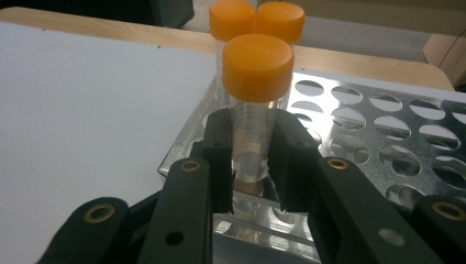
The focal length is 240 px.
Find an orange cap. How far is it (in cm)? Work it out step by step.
Position in the image: (257, 54)
Edge pixels: (223, 68), (291, 68)
Apparent span = 291 - 223 = 68 px
Actual span ≈ 1.7 cm
Distance = focal length * actual span / apparent span = 240 * 1.7 / 68 = 6.0 cm
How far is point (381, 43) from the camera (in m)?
1.840
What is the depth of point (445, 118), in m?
0.138
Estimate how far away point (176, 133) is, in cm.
22.6
